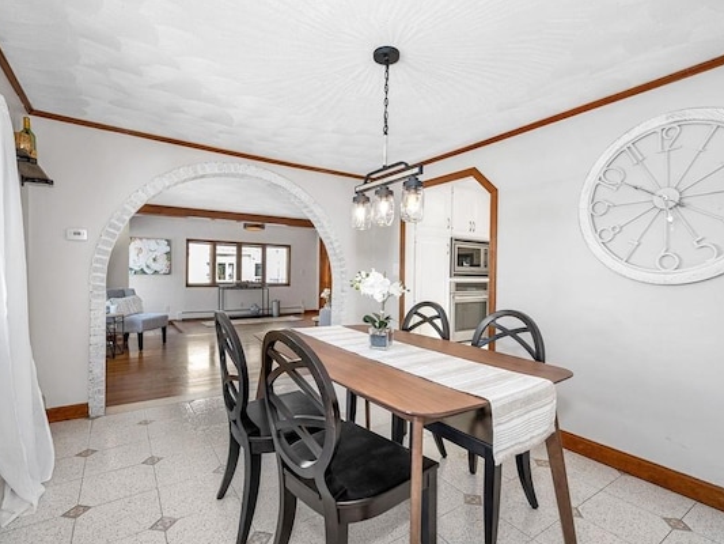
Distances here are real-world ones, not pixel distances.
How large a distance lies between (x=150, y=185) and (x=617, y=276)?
146 inches

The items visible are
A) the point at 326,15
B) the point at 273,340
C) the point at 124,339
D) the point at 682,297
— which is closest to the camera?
the point at 273,340

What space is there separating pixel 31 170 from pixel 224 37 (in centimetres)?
175

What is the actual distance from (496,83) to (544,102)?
46 cm

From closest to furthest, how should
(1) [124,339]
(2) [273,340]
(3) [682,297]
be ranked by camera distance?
(2) [273,340] < (3) [682,297] < (1) [124,339]

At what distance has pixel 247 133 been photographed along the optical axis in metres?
3.29

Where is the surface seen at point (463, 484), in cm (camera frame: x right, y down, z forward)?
(59, 123, 216)

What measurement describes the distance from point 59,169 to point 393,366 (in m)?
3.10

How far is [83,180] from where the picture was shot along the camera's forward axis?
317 cm

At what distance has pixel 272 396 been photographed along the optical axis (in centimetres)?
147

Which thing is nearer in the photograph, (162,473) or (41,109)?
(162,473)

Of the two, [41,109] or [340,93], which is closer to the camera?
[340,93]

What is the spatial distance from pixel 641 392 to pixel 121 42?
11.6 ft

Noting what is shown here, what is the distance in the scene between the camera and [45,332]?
10.00ft

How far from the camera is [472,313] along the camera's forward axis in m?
5.14

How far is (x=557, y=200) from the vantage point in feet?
8.90

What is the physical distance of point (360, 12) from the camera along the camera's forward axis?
1.73 m

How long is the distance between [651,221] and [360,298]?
2965 millimetres

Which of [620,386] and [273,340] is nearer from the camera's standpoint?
[273,340]

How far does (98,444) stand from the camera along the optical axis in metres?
2.69

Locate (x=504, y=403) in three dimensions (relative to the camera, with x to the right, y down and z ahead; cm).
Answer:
(51, 47, 133)

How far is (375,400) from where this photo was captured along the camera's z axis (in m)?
1.34

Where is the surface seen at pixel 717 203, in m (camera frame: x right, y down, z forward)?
(1.92, -0.37, 1.97)
